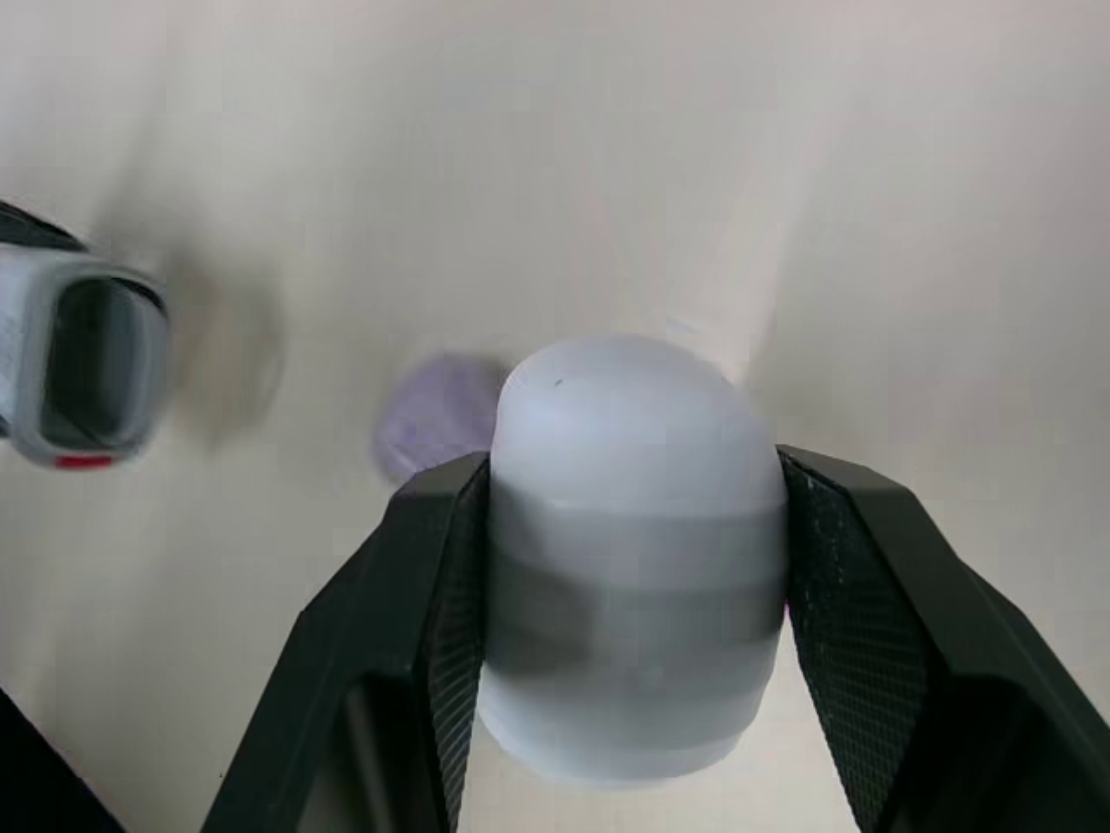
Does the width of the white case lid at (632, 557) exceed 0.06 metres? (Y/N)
N
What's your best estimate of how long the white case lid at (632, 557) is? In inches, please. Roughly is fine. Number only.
2
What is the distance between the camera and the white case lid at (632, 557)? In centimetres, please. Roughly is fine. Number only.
8
